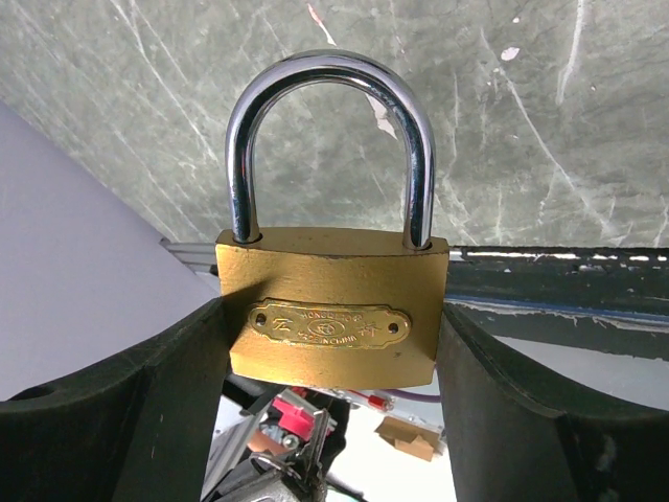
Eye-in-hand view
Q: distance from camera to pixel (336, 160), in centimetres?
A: 32.0 cm
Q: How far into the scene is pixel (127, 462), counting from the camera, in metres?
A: 0.076 m
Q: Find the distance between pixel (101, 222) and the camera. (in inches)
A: 25.7 in
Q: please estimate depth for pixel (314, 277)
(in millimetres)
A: 127 mm
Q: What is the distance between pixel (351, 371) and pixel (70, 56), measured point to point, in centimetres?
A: 38.8 cm
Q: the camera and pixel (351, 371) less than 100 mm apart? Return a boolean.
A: false
